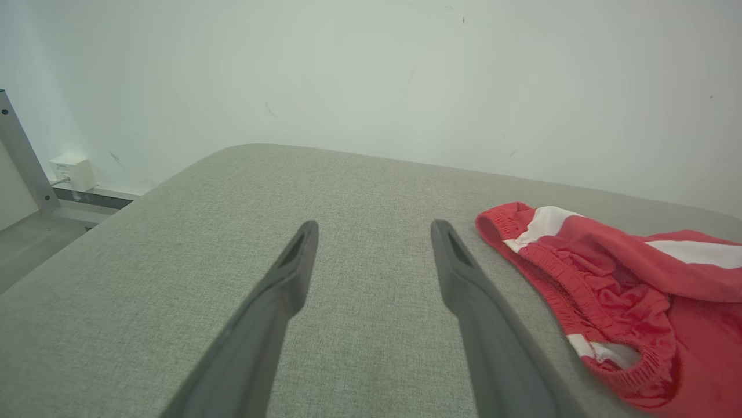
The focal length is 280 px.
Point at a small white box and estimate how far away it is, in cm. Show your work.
Pixel: (71, 171)
Edges: (65, 154), (82, 191)
Apparent span = sqrt((82 - 65)^2 + (191 - 154)^2) = 41 px
Physical span ≈ 11.8 cm
Depth = focal length * physical span / apparent span = 280 * 11.8 / 41 = 80.6 cm
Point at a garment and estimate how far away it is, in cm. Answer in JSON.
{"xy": [626, 291], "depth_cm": 23.2}
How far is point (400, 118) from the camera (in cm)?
64.3
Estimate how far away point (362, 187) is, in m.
0.378
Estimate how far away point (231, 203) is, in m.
0.329
